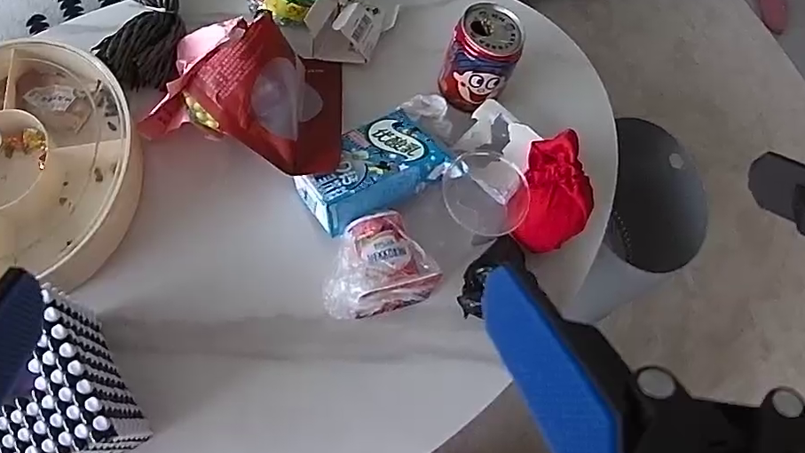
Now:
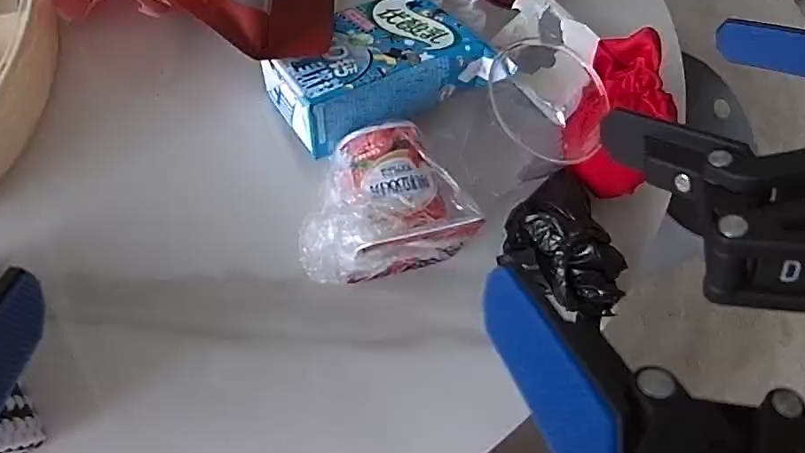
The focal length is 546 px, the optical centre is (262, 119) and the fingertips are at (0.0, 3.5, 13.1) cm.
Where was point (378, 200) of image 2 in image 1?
[372, 264]
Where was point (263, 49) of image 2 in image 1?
[294, 167]
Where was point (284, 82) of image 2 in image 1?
[309, 188]
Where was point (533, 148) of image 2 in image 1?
[473, 227]
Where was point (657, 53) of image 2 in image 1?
[574, 148]
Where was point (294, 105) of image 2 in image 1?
[316, 202]
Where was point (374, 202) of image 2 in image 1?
[370, 265]
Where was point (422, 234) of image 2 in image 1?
[400, 284]
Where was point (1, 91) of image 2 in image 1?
[115, 200]
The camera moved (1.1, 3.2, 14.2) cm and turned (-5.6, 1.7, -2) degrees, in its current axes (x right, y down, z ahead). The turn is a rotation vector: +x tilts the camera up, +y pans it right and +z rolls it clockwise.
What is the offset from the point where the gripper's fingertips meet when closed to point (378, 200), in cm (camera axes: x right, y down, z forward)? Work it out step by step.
Same point in image 1: (372, 264)
Lens distortion: too large to triangulate
Depth ≈ 24.2 cm
Right of the camera = (x - centre x) * depth / focal length = (378 - 262) * 24.2 / 546 = 5.1 cm
Down from the camera = (y - centre y) * depth / focal length = (200 - 119) * 24.2 / 546 = 3.6 cm
From the fingertips = (right, down, depth) - fingertips = (5.1, 3.6, 24.2) - (0.0, 3.5, 13.1) = (5.1, 0.1, 11.1) cm
Between the fingers? no
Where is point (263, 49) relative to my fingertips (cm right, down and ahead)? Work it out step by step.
Same point in image 1: (294, 167)
Lens distortion: small
Without the rotation = (294, 167) rotated by (5.6, -1.7, 2) degrees = (277, 114)
Shift in y = 114 - 49 = 65 px
Pixels from centre = 114 - 119 = -5 px
Depth = (focal length * move down - pixels from centre * move ahead) / shift = (546 * 3.2 - (-5) * 14.2) / 65 = (1747.2 - (-71)) / 65 = 1818.2 / 65 = 28.0 cm
Right of the camera = (x - centre x) * depth / focal length = (263 - 262) * 28.0 / 546 = 0.1 cm
Down from the camera = (y - centre y) * depth / focal length = (49 - 119) * 28.0 / 546 = -3.6 cm
From the fingertips = (right, down, depth) - fingertips = (0.1, -3.6, 28.0) - (0.0, 3.5, 13.1) = (0.1, -7.1, 14.9) cm
Between the fingers? no
